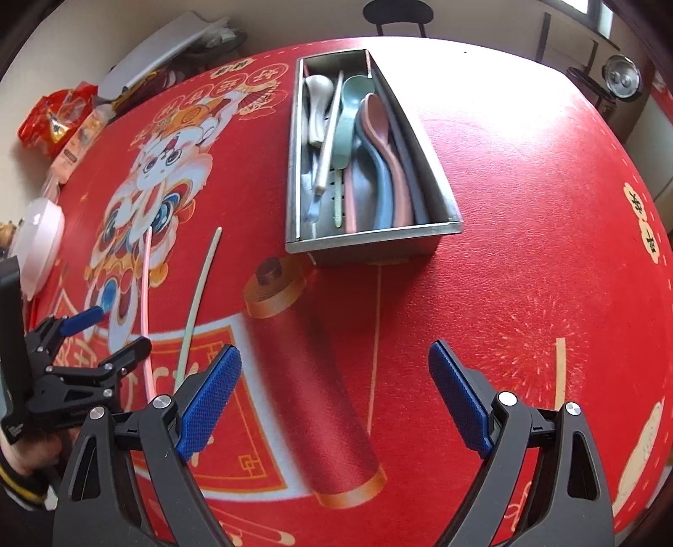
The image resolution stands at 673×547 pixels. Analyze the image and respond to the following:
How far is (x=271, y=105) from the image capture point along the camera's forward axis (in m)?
0.264

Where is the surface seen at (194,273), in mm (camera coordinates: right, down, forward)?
(-114, -5, 194)

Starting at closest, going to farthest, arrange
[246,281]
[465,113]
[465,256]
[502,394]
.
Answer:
[502,394] < [465,256] < [246,281] < [465,113]

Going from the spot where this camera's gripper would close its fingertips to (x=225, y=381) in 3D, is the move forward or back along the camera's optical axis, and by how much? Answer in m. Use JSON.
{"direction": "back", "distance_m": 0.033}

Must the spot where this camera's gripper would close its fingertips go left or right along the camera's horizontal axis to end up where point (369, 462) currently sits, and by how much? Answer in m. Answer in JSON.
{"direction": "right", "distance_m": 0.021}

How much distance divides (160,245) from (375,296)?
0.209 meters

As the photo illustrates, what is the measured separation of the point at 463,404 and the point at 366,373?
7.7cm

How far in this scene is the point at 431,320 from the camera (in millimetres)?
150

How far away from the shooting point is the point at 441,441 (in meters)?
0.123

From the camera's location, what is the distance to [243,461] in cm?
13.7

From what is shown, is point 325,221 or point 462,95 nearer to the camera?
point 325,221

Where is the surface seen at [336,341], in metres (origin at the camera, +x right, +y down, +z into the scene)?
(0.003, 0.037, 0.156)

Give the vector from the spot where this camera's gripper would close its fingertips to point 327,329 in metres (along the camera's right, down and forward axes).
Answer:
(-0.004, -0.006, 0.031)

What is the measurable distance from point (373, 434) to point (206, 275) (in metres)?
0.165

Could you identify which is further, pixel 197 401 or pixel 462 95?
pixel 462 95

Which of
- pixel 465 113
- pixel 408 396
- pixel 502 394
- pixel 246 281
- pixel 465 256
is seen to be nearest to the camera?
pixel 502 394

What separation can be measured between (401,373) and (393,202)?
0.356ft

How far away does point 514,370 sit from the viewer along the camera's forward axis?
12.8 centimetres

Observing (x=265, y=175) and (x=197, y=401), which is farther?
(x=265, y=175)

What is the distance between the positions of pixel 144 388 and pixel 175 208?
0.179 m

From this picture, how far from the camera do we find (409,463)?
0.122 metres

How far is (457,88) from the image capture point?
22.8 cm

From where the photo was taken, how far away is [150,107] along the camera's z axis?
1.291 feet

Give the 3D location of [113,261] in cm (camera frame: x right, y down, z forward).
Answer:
(-25.8, -2.2, 22.6)

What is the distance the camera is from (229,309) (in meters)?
0.177

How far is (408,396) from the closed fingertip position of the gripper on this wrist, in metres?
0.055

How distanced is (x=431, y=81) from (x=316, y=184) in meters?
0.245
